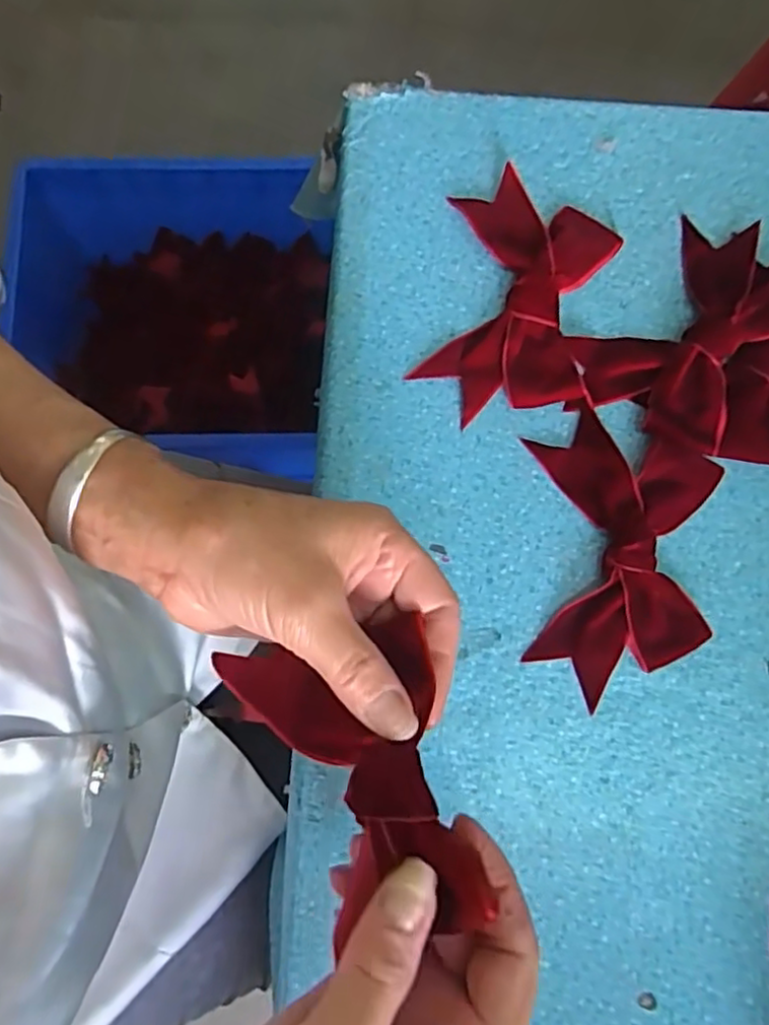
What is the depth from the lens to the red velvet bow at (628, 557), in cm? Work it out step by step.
Edge pixels: (594, 409), (590, 712)
Actual span parallel to the image plane ≈ 15.4 cm
Span in the image = √((594 − 590)² + (712 − 409)²) = 303 px
Focal length ≈ 670 px
Depth = focal length × actual span / span in the image = 670 × 15.4 / 303 = 34.1 cm
